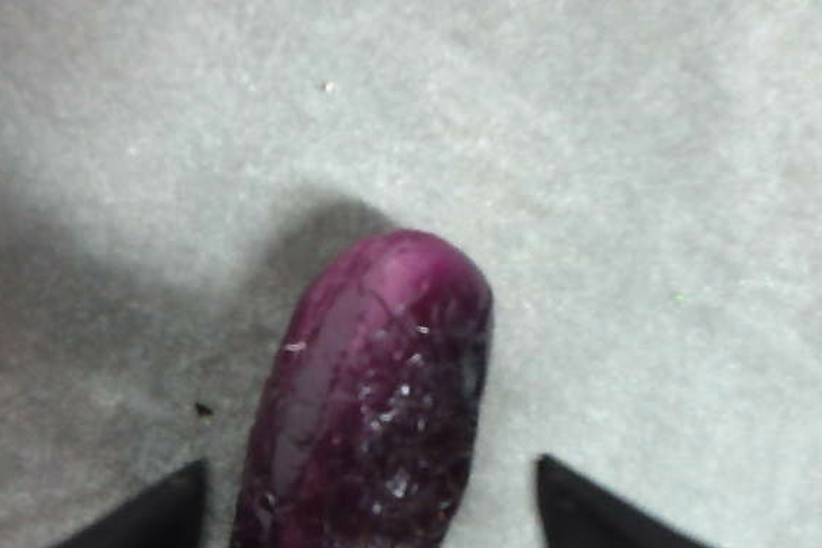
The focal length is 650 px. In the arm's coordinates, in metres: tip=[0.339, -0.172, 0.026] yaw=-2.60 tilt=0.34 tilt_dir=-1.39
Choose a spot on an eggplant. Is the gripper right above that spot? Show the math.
Eggplant: pixel (361, 459)
Going straight down, the gripper lands at: (371, 478)
Gap right in the picture: about -0.004 m
Gap up in the picture: about 0.008 m
Picture right, in the arm's axes = (cos(yaw), sin(yaw)) = (cos(-2.60), sin(-2.60)) = (-0.857, -0.516)
Picture up, in the arm's axes = (-sin(yaw), cos(yaw)) = (0.516, -0.857)
Move = gap right * picture right + gap up * picture up = -0.004 * (-0.857, -0.516) + 0.008 * (0.516, -0.857) = (0.008, -0.005) m
New position = tip + move = (0.339, -0.172) + (0.008, -0.005) = (0.347, -0.177) m
Distance to move = sqrt(0.008^2 + (-0.005)^2) = 0.009 m
Lined up (within 0.02 m)? 0.009 < 0.02, so yes
